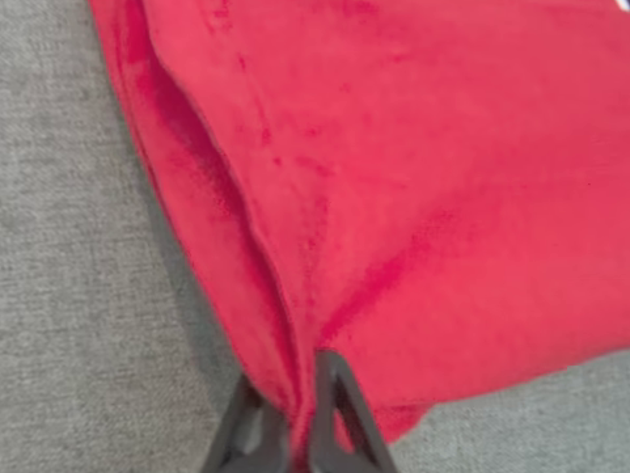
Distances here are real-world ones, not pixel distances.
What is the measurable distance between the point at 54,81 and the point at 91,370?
61 mm

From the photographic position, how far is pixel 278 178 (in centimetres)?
11.9

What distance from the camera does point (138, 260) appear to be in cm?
13.2

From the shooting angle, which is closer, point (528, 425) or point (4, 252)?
point (4, 252)

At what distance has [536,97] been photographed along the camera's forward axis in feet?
0.47

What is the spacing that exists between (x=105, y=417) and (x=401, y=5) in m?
0.10

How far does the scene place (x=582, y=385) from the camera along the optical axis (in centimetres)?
15.6

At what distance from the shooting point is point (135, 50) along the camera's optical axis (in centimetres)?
13.0

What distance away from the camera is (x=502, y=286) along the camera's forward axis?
0.13 m

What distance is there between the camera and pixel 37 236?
0.13 m

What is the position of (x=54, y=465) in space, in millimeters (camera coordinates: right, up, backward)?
(-49, -43, -119)

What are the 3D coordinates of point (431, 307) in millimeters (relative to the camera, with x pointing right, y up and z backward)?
(23, -14, -126)

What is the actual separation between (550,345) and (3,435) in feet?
0.36

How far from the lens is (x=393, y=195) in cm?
12.6

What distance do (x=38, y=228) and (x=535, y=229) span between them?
0.337 feet

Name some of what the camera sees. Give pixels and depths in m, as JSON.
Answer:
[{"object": "jersey", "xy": [590, 188], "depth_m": 0.146}]

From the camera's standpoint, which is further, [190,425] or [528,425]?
[528,425]
